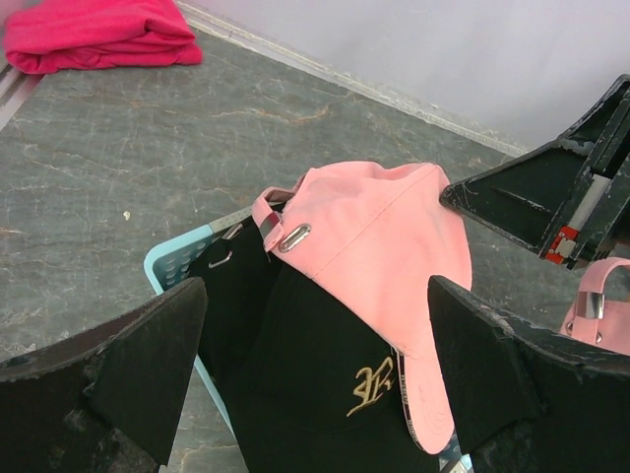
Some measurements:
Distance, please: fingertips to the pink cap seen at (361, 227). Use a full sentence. From the end effector fingertips to the pink cap seen at (361, 227) it is 9.7cm.
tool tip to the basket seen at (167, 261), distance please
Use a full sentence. The Euclidean distance from the gripper fingertips to the basket seen at (167, 261) is 21.5cm.
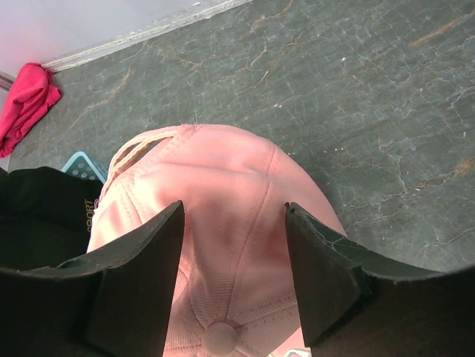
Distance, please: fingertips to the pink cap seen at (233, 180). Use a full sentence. From the end effector fingertips to the pink cap seen at (233, 180) it is 2.0cm.
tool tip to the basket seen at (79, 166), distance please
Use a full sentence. The Euclidean distance from the gripper fingertips to the basket seen at (79, 166) is 38.7cm.
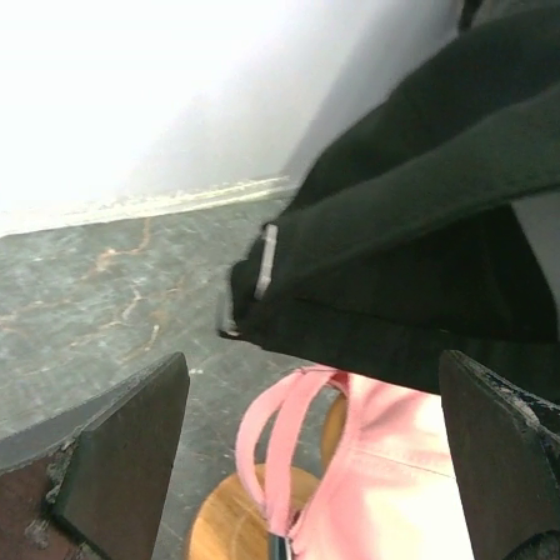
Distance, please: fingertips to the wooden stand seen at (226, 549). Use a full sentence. From the end effector fingertips to the wooden stand seen at (226, 549) it is 30.3cm.
